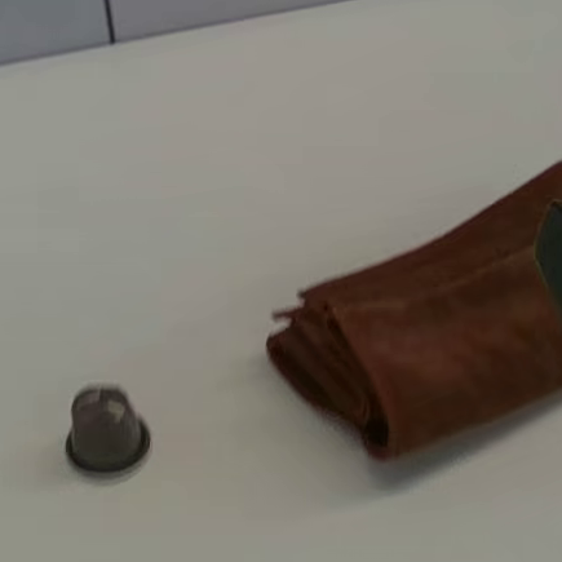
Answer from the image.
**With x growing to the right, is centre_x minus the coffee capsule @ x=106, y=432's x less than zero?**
No.

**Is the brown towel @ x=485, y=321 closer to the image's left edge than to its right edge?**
No.

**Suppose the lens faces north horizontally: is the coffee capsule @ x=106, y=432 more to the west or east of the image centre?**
West.

